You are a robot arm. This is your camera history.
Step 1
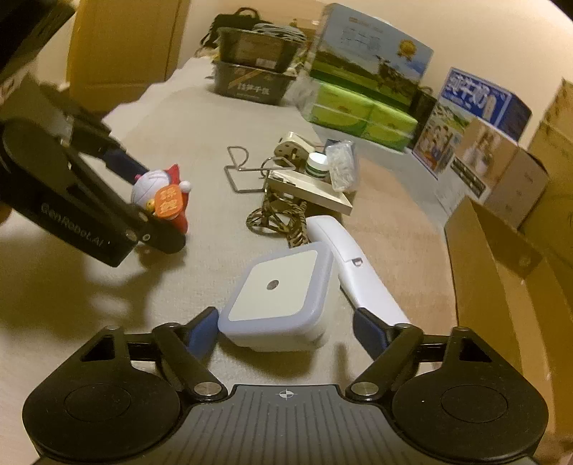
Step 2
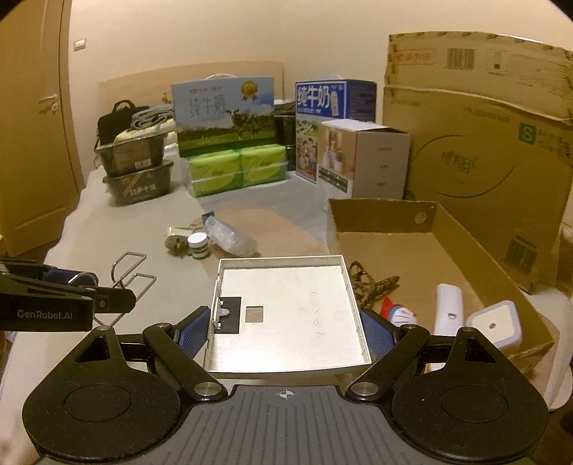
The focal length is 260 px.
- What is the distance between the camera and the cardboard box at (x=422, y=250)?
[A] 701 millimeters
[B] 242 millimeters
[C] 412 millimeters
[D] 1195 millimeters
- [C]
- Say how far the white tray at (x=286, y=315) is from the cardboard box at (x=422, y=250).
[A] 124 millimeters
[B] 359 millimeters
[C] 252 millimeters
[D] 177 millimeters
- [B]
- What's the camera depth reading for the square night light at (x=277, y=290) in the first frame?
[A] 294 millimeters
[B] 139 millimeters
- [B]
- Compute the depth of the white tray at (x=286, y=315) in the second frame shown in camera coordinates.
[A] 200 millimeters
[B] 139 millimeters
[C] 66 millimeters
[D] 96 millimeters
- [B]
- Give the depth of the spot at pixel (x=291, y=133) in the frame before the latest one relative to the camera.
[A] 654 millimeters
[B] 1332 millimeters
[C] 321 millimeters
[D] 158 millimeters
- [C]
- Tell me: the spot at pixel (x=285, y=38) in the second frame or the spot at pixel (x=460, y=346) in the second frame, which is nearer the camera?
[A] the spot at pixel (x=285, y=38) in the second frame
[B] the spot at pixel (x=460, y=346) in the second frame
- [B]
